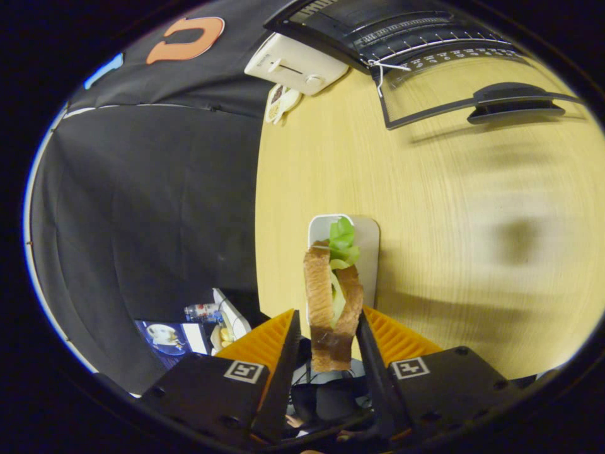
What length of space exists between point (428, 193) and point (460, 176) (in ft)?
0.126

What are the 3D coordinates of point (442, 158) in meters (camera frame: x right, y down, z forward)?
(0.133, -0.079, 0.157)

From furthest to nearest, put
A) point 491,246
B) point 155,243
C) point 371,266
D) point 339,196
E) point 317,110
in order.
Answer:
point 155,243 > point 317,110 > point 339,196 > point 371,266 > point 491,246

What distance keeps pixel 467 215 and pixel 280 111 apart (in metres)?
0.433

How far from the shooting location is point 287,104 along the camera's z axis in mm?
377

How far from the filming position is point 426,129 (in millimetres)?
167

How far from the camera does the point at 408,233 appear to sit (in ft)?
0.620

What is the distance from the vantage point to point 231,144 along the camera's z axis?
79.4 cm

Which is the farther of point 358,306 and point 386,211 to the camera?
point 386,211

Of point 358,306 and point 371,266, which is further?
point 371,266

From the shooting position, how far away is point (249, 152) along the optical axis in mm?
842

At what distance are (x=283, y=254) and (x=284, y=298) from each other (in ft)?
0.318

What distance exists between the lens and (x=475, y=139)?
0.125 metres

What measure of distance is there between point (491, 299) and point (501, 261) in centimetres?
4.0

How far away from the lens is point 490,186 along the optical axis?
0.390ft

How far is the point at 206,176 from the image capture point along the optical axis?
777mm

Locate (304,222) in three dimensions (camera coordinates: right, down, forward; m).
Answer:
(0.003, -0.008, 0.329)

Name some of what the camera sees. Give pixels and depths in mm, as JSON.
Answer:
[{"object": "wooden table", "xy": [454, 221], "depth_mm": 150}]
